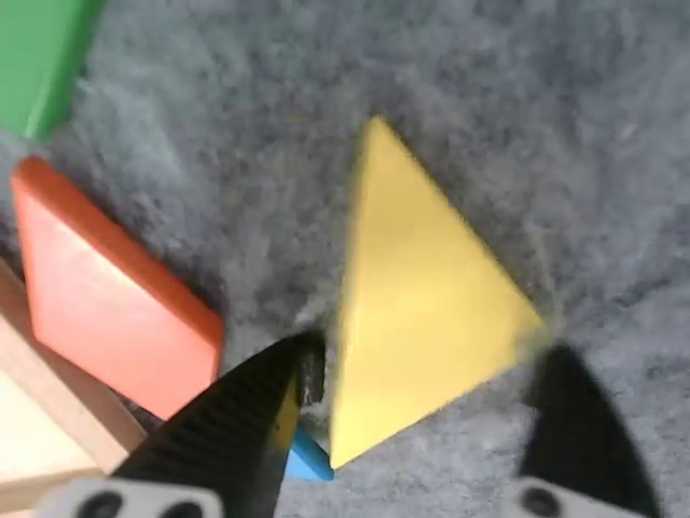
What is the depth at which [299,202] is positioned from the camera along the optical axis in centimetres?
9.5

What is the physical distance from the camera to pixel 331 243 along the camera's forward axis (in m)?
0.101

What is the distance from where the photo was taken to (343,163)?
0.091 meters

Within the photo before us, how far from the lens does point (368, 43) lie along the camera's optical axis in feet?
0.257

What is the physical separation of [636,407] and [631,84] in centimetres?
9.9

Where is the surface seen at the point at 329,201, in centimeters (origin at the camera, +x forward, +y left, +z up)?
(9.5, 0.2, 1.0)

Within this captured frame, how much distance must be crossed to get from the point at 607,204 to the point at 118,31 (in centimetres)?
9.4

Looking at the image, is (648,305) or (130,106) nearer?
(130,106)

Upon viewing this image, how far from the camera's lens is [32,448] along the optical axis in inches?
5.54

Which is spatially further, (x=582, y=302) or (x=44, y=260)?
(x=582, y=302)

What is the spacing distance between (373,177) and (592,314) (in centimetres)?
6.8

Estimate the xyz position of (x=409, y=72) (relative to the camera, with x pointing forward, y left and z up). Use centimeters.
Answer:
(8.1, -1.2, 3.0)

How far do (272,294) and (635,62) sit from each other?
0.267ft

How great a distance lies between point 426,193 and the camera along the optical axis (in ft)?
0.294

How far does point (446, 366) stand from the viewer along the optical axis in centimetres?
11.6

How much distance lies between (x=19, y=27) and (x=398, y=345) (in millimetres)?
88

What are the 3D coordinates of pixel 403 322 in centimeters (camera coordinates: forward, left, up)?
(10.7, -1.4, -1.5)

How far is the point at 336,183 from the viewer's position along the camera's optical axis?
93 millimetres

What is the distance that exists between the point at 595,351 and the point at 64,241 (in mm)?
124

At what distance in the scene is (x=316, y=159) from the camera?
0.295 feet
